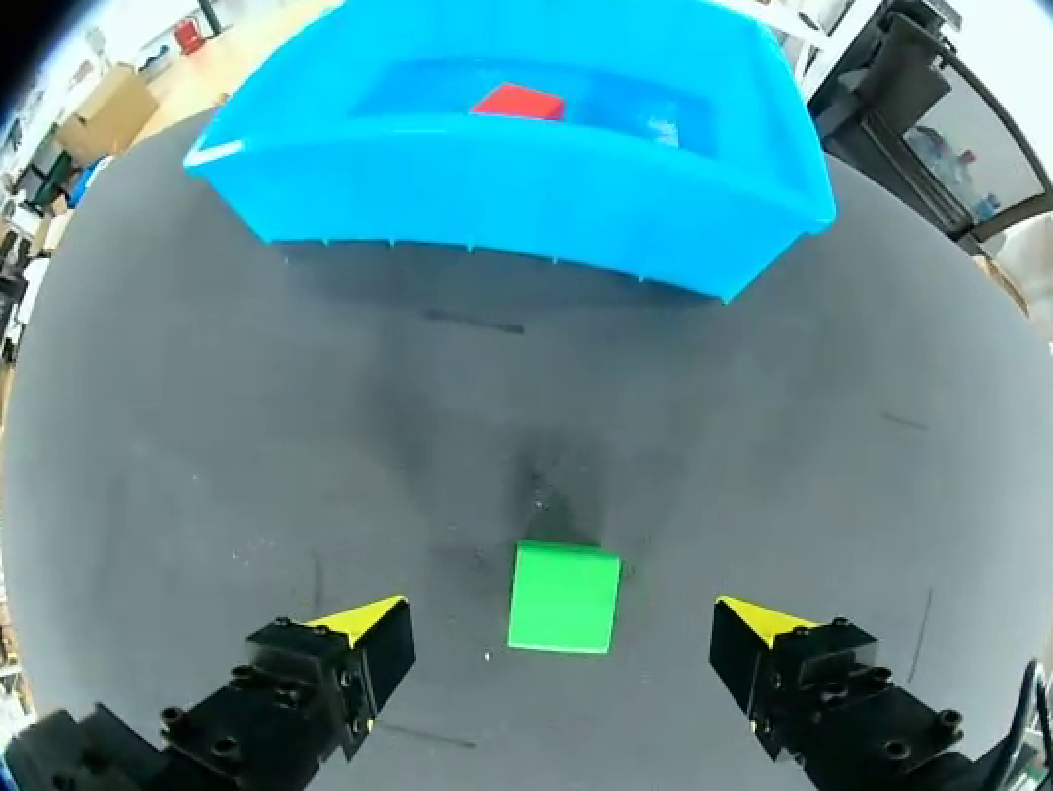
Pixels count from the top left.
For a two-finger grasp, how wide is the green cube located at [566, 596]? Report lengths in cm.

3 cm

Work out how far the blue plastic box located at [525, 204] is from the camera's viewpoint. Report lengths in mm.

116 mm

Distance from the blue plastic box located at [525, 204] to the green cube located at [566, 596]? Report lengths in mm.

120 mm

